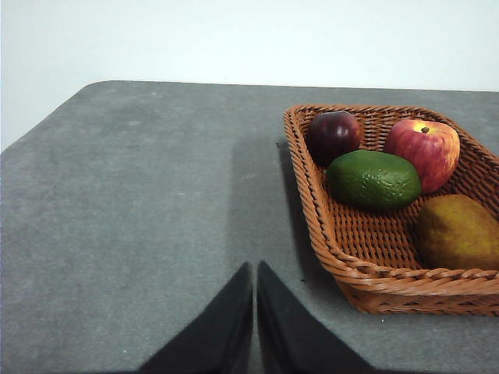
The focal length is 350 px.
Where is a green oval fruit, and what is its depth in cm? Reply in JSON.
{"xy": [373, 179], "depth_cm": 31.0}
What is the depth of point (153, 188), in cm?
37.4
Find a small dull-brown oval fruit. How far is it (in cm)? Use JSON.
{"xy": [456, 232], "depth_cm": 25.2}
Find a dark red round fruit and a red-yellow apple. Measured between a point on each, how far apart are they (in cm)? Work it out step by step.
Dark red round fruit: at (334, 135), depth ≈ 37.8 cm
Red-yellow apple: at (422, 148), depth ≈ 33.4 cm
Offset across the image ≈ 7.5 cm
Depth offset = 37.8 - 33.4 = 4.4 cm
Total distance = √(offset across the image² + depth offset²) = √(7.5² + 4.4²) = 8.7 cm
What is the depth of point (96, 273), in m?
0.272
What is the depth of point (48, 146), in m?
0.443
